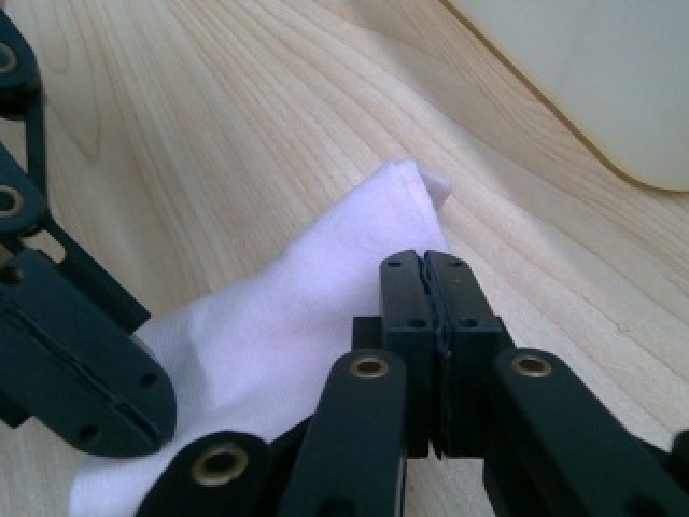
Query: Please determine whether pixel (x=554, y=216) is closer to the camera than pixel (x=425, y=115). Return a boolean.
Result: True
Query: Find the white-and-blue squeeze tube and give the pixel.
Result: I don't see any white-and-blue squeeze tube in this image.
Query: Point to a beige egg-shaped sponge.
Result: This image doesn't seem to have a beige egg-shaped sponge in it.
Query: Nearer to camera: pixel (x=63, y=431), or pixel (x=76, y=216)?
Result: Pixel (x=63, y=431).
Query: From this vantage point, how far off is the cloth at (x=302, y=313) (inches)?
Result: About 3.9 inches.
